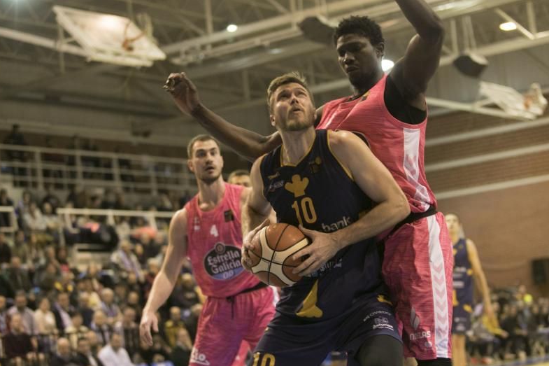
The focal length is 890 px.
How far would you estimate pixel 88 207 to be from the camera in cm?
2399

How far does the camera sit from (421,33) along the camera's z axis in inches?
164

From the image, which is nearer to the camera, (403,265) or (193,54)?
(403,265)

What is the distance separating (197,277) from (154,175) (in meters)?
22.0

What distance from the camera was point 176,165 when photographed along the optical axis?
31.5 metres

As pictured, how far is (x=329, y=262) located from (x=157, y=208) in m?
22.2

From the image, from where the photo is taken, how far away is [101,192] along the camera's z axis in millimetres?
24931

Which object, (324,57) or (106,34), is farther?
(324,57)

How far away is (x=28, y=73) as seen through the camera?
27.6 m

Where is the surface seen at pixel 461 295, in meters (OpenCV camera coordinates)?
(2.24, 1.35, 10.72)

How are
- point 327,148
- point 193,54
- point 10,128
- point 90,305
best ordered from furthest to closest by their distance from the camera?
point 10,128, point 193,54, point 90,305, point 327,148

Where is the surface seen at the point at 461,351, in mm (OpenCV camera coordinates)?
(2065, 1857, 9865)

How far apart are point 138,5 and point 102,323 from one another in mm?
12084

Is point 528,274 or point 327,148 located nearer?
point 327,148

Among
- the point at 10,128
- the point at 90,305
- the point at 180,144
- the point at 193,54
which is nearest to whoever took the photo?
the point at 90,305

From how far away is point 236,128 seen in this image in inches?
203

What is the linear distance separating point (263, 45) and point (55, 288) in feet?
31.2

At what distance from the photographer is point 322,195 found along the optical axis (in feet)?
14.3

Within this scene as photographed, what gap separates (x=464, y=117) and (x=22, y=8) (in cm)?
1642

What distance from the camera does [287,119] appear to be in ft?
14.2

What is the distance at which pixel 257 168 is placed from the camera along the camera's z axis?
15.1 ft

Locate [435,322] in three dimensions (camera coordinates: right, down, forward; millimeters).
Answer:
(797, 694, 4438)

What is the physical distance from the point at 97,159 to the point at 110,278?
9.39 meters
